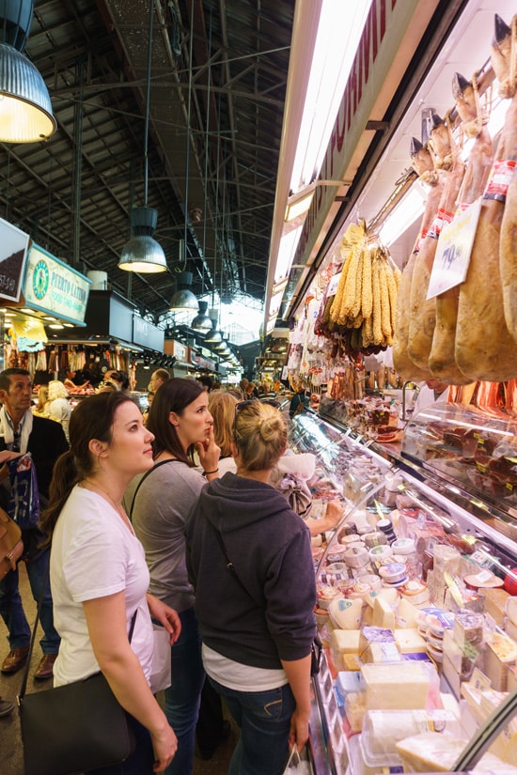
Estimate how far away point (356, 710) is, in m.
1.456
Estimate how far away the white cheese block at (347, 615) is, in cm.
188.2
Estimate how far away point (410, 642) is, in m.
1.600
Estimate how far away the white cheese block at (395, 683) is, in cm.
135.6
